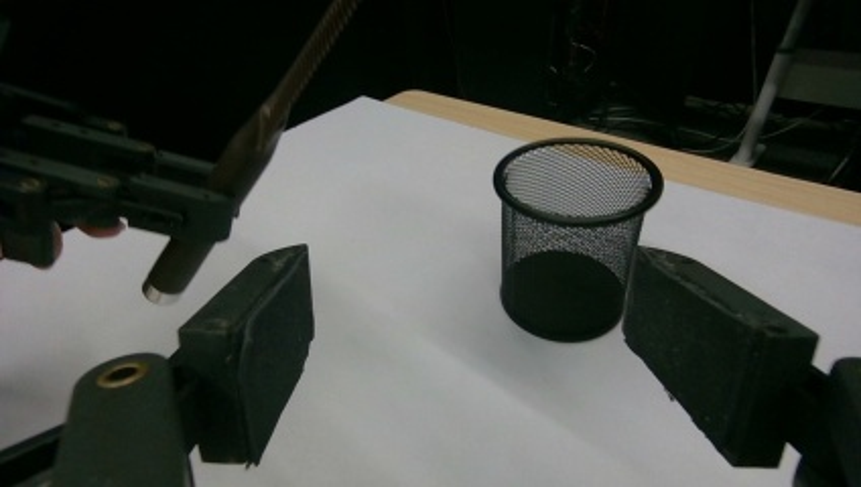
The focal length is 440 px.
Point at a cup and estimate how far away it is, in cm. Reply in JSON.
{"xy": [573, 238], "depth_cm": 22.4}
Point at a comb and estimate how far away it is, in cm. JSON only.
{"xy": [252, 143], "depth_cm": 18.5}
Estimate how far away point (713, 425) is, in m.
0.074
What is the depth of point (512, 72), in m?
1.606
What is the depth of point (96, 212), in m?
0.171
